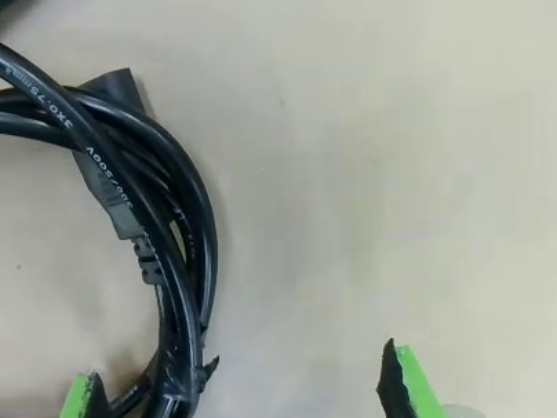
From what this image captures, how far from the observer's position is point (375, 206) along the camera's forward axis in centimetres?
16.0

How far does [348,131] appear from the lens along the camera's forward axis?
0.151m

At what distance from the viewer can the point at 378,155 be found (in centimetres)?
15.4

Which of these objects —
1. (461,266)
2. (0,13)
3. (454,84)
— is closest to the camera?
(0,13)

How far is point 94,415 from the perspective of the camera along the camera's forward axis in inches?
4.61

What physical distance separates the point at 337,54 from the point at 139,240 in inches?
3.05

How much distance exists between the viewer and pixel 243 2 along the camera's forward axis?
134 millimetres

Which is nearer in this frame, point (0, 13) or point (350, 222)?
point (0, 13)

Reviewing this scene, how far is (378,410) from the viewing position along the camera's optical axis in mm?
188

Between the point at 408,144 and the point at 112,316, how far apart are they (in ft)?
0.366

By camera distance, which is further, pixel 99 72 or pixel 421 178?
pixel 421 178

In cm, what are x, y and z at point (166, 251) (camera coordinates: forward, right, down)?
(12.7, -2.9, 1.1)

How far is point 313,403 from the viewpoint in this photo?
0.181 meters

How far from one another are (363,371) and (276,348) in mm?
36

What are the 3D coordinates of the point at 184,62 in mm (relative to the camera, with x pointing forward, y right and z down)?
(137, -26, -42)

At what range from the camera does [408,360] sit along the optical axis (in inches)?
5.08

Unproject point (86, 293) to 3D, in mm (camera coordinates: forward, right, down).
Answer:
(153, -63, 27)

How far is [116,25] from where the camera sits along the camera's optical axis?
130 millimetres

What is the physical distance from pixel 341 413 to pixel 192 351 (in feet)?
0.256

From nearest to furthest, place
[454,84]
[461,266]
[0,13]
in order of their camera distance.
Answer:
[0,13] < [454,84] < [461,266]

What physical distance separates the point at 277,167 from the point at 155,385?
0.078 meters

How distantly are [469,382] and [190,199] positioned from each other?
0.142m

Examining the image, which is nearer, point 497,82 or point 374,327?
point 497,82
